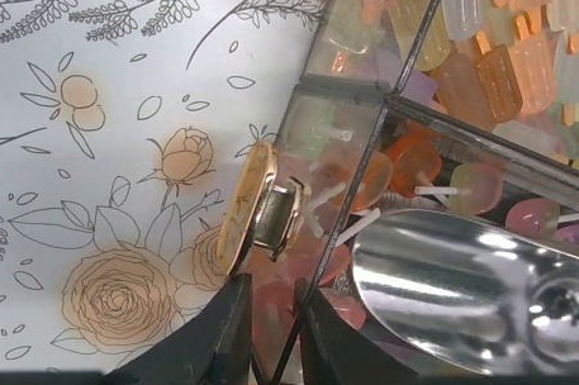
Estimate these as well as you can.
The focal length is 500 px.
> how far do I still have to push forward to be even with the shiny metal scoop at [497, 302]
about 1.1 cm
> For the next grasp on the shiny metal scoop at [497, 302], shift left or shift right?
right
